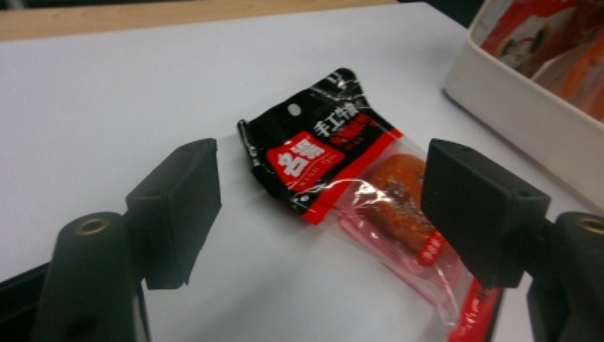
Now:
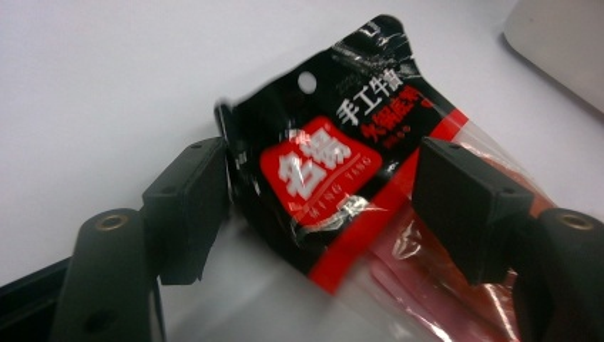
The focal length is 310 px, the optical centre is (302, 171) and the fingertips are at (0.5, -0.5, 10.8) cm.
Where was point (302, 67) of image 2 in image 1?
[290, 100]
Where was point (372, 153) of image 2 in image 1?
[338, 152]
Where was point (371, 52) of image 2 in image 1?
[335, 91]
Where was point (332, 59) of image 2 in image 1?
[310, 95]
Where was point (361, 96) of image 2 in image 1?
[329, 119]
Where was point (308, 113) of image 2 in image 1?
[295, 128]
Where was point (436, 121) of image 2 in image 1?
[380, 135]
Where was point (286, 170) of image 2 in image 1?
[283, 161]
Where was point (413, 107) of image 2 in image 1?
[365, 126]
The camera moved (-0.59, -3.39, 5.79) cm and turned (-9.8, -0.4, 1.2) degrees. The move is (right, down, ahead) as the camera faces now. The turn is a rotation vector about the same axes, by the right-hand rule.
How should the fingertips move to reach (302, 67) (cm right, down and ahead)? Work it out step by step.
Same point in image 1: (290, 100)
Lens distortion: small
Without the rotation = (290, 100) rotated by (9.8, 0.4, -1.2) degrees = (289, 42)
Parallax in y = 42 - 67 = -25 px
Pixels from centre = 42 - 171 = -129 px
Depth = (focal length · move down - pixels from centre · move ahead) / parallax = (310 · (-3.39) - (-129) · 5.79) / (-25) = (-1050.9 - (-746.91)) / (-25) = -303.99 / (-25) = 12.2 cm
Right of the camera = (x - centre x) · depth / focal length = (302 - 302) · 12.2 / 310 = 0.0 cm
Down from the camera = (y - centre y) · depth / focal length = (67 - 171) · 12.2 / 310 = -4.1 cm
From the fingertips = (right, down, depth) - fingertips = (0.0, -4.1, 12.2) - (0.5, -0.5, 10.8) = (-0.5, -3.6, 1.4) cm
Between the fingers? no
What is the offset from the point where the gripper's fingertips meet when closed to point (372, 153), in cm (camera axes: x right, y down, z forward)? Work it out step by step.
Same point in image 1: (338, 152)
Lens distortion: small
Without the rotation = (338, 152) rotated by (9.8, 0.4, -1.2) degrees = (340, 97)
Parallax in y = 97 - 153 = -56 px
Pixels from centre = 97 - 171 = -74 px
Depth = (focal length · move down - pixels from centre · move ahead) / parallax = (310 · (-3.39) - (-74) · 5.79) / (-56) = (-1050.9 - (-428.46)) / (-56) = -622.44 / (-56) = 11.1 cm
Right of the camera = (x - centre x) · depth / focal length = (372 - 302) · 11.1 / 310 = 2.5 cm
Down from the camera = (y - centre y) · depth / focal length = (153 - 171) · 11.1 / 310 = -0.6 cm
From the fingertips = (right, down, depth) - fingertips = (2.5, -0.6, 11.1) - (0.5, -0.5, 10.8) = (2.0, -0.1, 0.3) cm
Between the fingers? maybe
